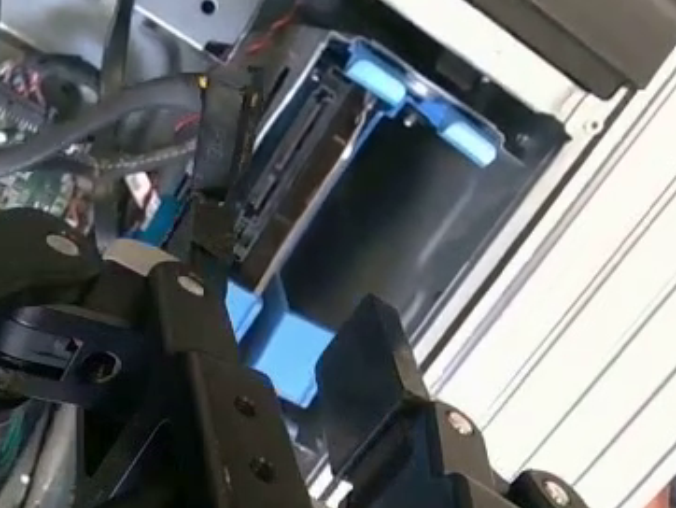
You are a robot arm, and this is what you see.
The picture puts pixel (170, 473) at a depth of 8.2 cm.
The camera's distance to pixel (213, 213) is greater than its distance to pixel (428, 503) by 4.9 cm.
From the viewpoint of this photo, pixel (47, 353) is 9.8 cm away.
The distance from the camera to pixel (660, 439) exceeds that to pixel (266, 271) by 25.1 cm.
